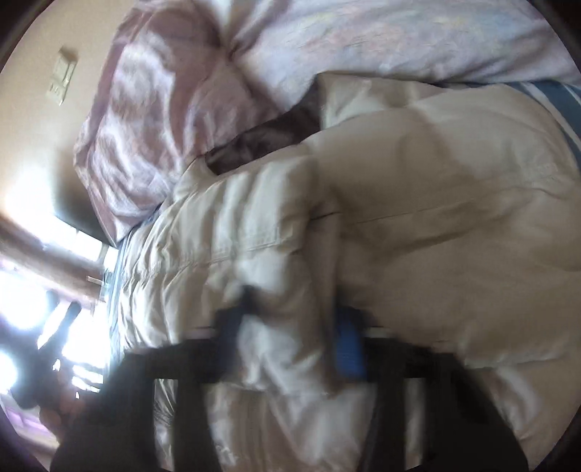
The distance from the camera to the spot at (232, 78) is 9.1 inches.
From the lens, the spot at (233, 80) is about 9.1 inches away.
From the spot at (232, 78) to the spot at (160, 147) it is 5.9 inches.
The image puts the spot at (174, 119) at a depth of 9.8 inches.
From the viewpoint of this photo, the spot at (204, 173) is 11.0 inches away.
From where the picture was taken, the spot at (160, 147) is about 11.1 inches away.
